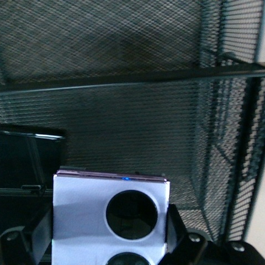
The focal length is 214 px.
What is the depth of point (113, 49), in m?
0.251
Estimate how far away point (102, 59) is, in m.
0.256
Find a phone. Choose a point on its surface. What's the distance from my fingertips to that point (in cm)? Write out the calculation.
Where the fingertips would meet: pixel (111, 211), depth ≈ 16.4 cm
Phone: pixel (110, 221), depth ≈ 13.5 cm
Forward = object depth - fingertip depth = 13.5 - 16.4 = -2.9 cm
Right of the fingertips ≈ 0.1 cm
Down from the fingertips ≈ -0.4 cm
Distance = √(forward² + right² + down²) = √((-2.9)² + 0.1² + (-0.4)²) = 2.9 cm
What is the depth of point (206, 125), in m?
0.247
